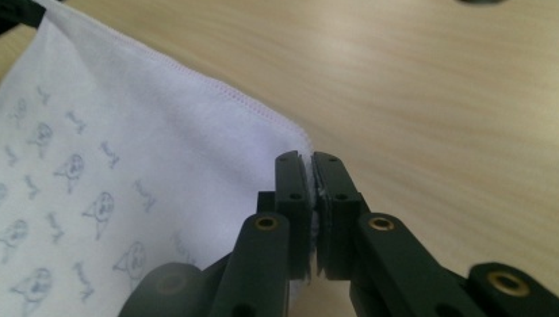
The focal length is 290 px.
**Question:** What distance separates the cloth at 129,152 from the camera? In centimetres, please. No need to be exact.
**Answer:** 19

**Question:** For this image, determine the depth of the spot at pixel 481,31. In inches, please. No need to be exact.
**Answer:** 9

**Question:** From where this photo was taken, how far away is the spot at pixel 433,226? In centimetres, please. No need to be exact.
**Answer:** 16

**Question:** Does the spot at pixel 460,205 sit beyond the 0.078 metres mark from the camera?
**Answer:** yes

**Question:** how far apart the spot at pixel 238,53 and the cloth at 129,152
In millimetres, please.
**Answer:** 143

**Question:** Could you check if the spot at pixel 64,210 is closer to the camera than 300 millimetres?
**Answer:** yes

